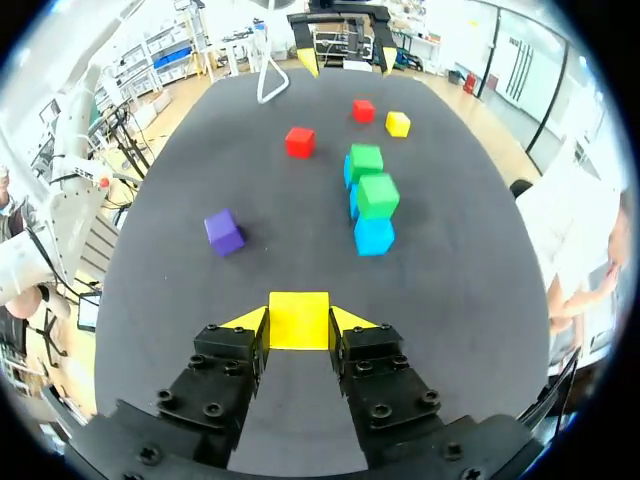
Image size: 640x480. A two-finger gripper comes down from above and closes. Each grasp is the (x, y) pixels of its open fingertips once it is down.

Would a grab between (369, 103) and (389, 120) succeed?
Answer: No

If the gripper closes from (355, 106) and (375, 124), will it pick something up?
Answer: Yes

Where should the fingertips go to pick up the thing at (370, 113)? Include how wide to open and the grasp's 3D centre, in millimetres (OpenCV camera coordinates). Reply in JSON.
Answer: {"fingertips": [[348, 114], [375, 115]], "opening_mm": 52, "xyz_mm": [101, -213, 331]}

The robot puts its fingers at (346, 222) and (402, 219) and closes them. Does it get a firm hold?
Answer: Yes

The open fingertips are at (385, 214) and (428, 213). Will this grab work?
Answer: No

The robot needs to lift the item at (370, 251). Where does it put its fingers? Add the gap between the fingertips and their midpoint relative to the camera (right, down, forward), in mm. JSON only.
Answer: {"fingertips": [[348, 219], [399, 216]], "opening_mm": 53, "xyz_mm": [66, -14, 195]}

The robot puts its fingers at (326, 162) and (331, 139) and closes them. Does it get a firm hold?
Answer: No

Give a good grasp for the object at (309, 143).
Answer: [[283, 143], [319, 151]]

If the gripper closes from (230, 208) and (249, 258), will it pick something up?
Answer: Yes

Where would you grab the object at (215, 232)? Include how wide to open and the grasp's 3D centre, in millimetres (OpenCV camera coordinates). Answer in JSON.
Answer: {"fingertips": [[207, 246], [249, 226]], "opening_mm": 51, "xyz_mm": [-82, 5, 214]}

